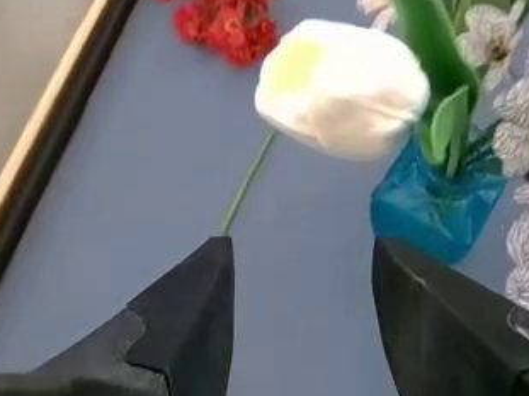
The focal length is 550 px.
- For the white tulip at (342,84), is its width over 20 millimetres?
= yes
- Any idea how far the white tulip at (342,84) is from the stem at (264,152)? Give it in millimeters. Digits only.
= 336
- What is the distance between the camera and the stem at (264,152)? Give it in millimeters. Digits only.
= 459
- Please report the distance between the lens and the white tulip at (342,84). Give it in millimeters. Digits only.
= 124
